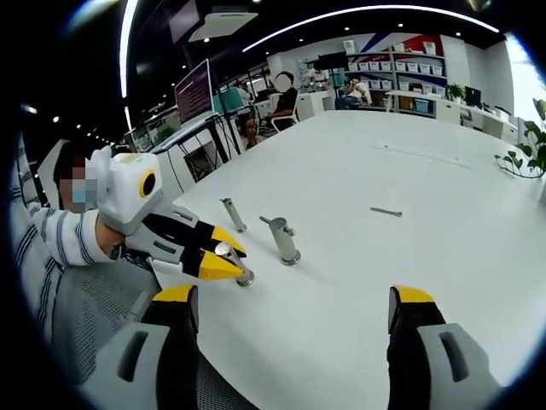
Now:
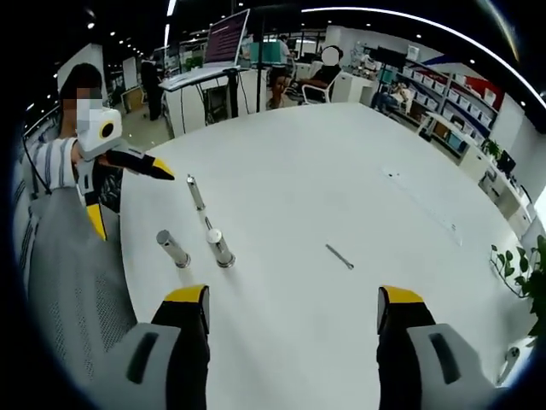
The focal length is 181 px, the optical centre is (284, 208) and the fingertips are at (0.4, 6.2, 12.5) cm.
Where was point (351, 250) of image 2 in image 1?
[392, 204]
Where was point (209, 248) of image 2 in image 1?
[269, 255]
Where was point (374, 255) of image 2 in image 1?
[412, 200]
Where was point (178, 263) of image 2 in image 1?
[241, 281]
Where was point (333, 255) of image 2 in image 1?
[381, 213]
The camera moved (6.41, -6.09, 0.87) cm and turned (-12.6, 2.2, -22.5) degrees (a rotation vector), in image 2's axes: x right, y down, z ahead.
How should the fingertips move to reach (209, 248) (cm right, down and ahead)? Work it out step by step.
Same point in image 1: (269, 255)
Lens distortion: too large to triangulate
Depth by eye ≈ 24.0 cm
Right of the camera ≈ -10.8 cm
Down from the camera ≈ 5.6 cm
From the fingertips = (right, down, depth) − fingertips = (-10.8, 5.6, 24.0) − (0.4, 6.2, 12.5) = (-11.2, -0.6, 11.5) cm
Between the fingers? no
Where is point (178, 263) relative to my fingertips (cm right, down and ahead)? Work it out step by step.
Same point in image 1: (241, 281)
Lens distortion: too large to triangulate
Depth by eye ≈ 21.1 cm
Right of the camera ≈ -14.6 cm
Down from the camera ≈ 7.5 cm
From the fingertips = (right, down, depth) − fingertips = (-14.6, 7.5, 21.1) − (0.4, 6.2, 12.5) = (-15.0, 1.3, 8.6) cm
Between the fingers? no
